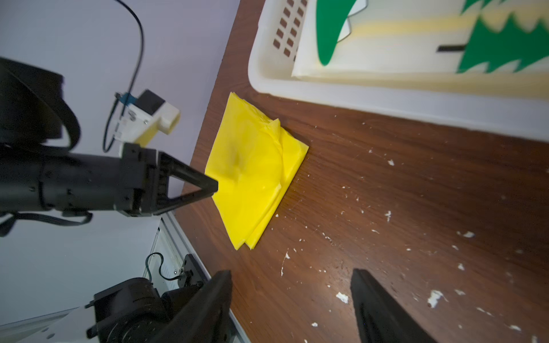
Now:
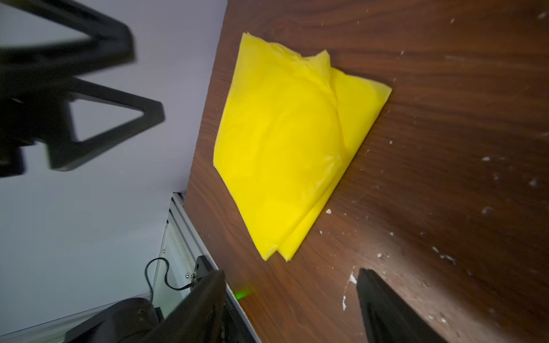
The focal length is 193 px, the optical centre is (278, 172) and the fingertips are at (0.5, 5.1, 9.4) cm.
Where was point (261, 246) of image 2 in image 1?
[235, 240]
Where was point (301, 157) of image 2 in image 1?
[261, 181]
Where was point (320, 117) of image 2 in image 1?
[272, 158]
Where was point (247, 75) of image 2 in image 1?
[231, 121]
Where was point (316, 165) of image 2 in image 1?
[269, 186]
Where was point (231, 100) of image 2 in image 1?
[219, 136]
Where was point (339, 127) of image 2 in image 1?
[282, 165]
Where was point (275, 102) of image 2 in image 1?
[247, 143]
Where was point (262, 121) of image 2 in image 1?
[239, 154]
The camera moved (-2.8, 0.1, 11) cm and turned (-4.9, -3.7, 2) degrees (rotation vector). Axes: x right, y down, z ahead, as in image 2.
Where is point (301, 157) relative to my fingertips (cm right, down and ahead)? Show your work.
Match in image 1: (261, 181)
Lens distortion: small
With the camera's turn undone = (261, 181) rotated by (4.9, 3.7, -2) degrees = (274, 165)
Disparity in x = 274 - 301 = -27 px
Pixels from centre = 274 - 278 = -4 px
Depth = (focal length * move right - pixels from centre * move ahead) / disparity = (193 * (-2.8) - (-4) * 11) / (-27) = (-540.4 - (-44)) / (-27) = -496.4 / (-27) = 18.4 cm
Right of the camera ≈ 2.1 cm
Down from the camera ≈ -1.3 cm
Offset = (right, down, depth) - fingertips = (2.1, -1.3, 18.4) - (0.5, 5.1, 9.4) = (1.6, -6.4, 9.0) cm
Between the fingers? no
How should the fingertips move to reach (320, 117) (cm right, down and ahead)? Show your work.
Match in image 1: (272, 158)
Lens distortion: small
With the camera's turn undone = (272, 158) rotated by (4.9, 3.7, -2) degrees = (284, 141)
Disparity in x = 284 - 320 = -36 px
Pixels from centre = 284 - 278 = 6 px
Depth = (focal length * move right - pixels from centre * move ahead) / disparity = (193 * (-2.8) - 6 * 11) / (-36) = (-540.4 - 66) / (-36) = -606.4 / (-36) = 16.8 cm
Right of the camera ≈ 3.6 cm
Down from the camera ≈ -4.4 cm
Offset = (right, down, depth) - fingertips = (3.6, -4.4, 16.8) - (0.5, 5.1, 9.4) = (3.1, -9.5, 7.4) cm
Between the fingers? no
